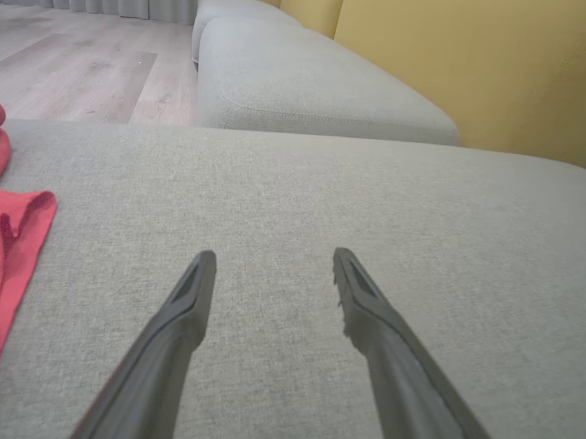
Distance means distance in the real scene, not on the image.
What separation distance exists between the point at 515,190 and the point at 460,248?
17.3cm

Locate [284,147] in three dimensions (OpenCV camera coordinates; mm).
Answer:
(-9, -76, 326)

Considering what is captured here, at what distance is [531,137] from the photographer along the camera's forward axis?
25.88 inches

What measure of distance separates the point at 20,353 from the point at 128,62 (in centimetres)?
210.4

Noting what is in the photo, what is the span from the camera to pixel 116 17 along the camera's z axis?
285.7 centimetres

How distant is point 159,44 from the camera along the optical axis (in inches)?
88.16

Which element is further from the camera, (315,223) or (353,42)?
(353,42)

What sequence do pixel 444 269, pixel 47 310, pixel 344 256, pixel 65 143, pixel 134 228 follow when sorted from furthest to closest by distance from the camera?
pixel 65 143, pixel 444 269, pixel 134 228, pixel 47 310, pixel 344 256

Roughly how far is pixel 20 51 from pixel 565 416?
2467 millimetres

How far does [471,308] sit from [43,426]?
0.23 m

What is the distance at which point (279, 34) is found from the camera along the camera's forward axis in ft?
3.42

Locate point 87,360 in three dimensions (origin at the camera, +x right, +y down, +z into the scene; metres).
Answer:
(-0.091, 0.063, 0.123)

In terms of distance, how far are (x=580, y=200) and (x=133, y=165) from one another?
49.6 centimetres

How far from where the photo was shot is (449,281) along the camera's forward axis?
0.21m

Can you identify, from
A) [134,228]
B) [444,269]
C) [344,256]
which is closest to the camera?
[344,256]

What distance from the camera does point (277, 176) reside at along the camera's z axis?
0.27 metres

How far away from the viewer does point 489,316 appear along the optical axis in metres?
0.19

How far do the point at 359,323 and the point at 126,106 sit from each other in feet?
4.88

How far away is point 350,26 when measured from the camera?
1.34 meters

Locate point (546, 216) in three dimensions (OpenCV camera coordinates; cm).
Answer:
(25.2, -0.3, 31.0)

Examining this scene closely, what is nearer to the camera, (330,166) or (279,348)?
(279,348)

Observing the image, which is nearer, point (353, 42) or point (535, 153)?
point (535, 153)

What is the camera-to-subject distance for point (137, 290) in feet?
0.51
